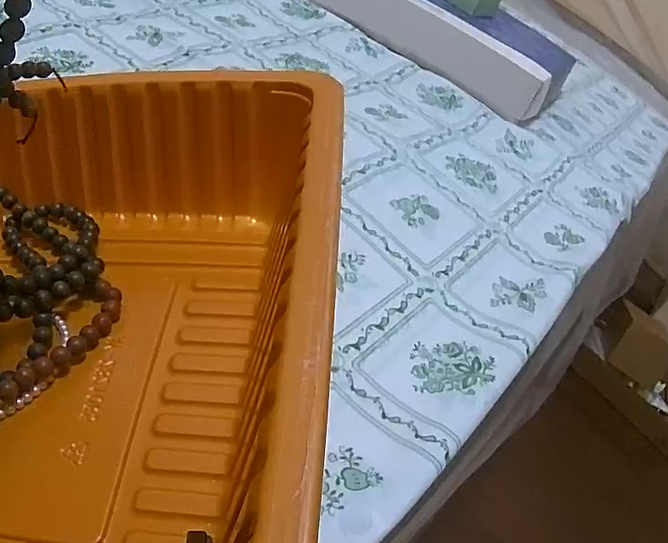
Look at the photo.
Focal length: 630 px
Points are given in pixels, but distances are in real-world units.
Question: Quick check: how far is pixel column 284, row 122 from pixel column 19, row 158? Round it.
Answer: Roughly 13 centimeters.

Question: I need to know: is pixel column 455, row 294 over 30 centimeters from the camera? Return a boolean.
Answer: True

Question: How far does pixel column 536, row 333 lie from the point of view of this shot? Round it.
Answer: Roughly 37 centimeters.

Question: How much is the distance from pixel column 536, row 333 to pixel column 85, row 350? Round it.
Answer: Roughly 25 centimeters.

Question: Do you think pixel column 650, row 177 or pixel column 85, row 350 is closer to the camera?
Answer: Pixel column 85, row 350.

Question: Where along the depth axis is pixel column 19, row 158, counting from the camera? Round it.
Answer: Roughly 28 centimeters.

Question: Report the depth value at pixel column 197, row 392. Round it.
Answer: Roughly 21 centimeters.

Question: At what distance from the camera does pixel column 284, row 122 appear? Round it.
Answer: Roughly 25 centimeters.

